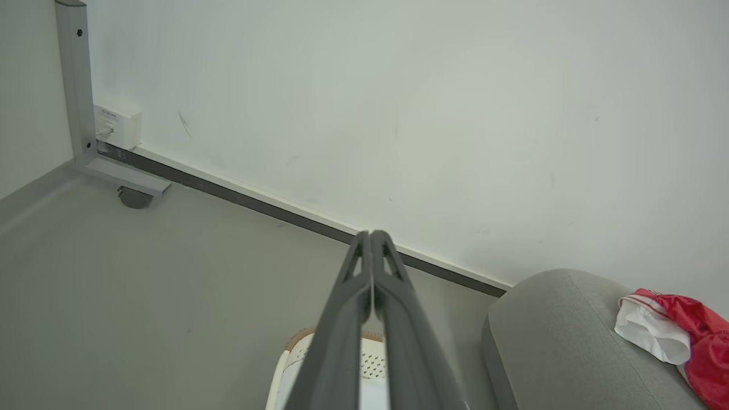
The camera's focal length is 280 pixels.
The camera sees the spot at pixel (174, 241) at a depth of 61.1 cm.
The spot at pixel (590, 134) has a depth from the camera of 64.0 cm.
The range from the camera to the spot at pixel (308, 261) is 73.9 cm.
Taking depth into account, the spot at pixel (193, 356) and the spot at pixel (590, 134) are 95.3 cm apart.
